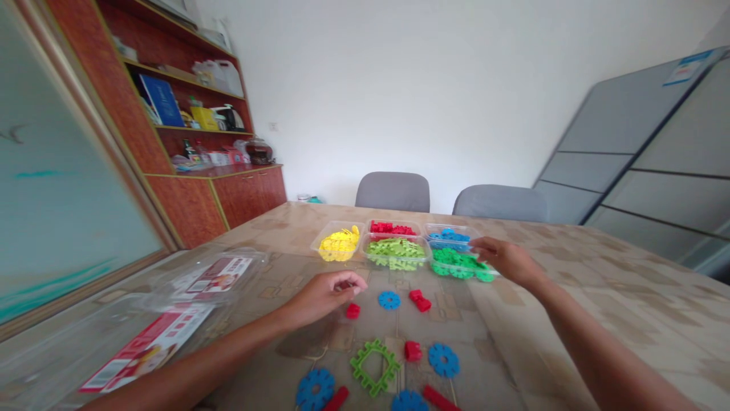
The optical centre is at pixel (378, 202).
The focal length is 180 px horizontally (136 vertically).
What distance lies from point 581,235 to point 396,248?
74.7cm

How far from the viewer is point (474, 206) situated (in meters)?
0.800

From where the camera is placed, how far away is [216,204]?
3.865 ft

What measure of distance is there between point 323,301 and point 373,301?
4.59 inches

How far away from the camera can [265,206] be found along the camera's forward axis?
1.663 metres

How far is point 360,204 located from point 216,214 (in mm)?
1015

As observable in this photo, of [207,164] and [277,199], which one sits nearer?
[207,164]

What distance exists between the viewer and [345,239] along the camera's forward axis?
18.49 inches

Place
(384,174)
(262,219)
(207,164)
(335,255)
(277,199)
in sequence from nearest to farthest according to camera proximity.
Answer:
(335,255) < (262,219) < (384,174) < (207,164) < (277,199)

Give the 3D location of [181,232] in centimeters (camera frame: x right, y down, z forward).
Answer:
(-146.4, 29.3, 133.2)

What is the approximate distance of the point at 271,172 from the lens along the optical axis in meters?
1.615

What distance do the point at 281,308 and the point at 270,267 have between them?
190 mm

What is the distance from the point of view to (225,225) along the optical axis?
1.263 meters

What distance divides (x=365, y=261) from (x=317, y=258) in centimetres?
11.7

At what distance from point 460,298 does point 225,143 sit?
2095 mm

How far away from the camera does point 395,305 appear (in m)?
0.322

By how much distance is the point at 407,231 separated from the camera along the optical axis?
20.65 inches

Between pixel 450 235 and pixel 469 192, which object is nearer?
pixel 450 235

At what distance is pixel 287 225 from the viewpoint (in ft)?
1.920

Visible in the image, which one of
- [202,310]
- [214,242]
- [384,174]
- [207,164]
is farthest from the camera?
[207,164]

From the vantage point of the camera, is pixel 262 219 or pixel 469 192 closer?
pixel 262 219

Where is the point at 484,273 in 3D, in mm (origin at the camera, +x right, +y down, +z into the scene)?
(238, 212, 406)

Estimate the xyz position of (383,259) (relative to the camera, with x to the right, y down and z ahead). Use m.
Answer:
(0.011, 0.167, 0.401)
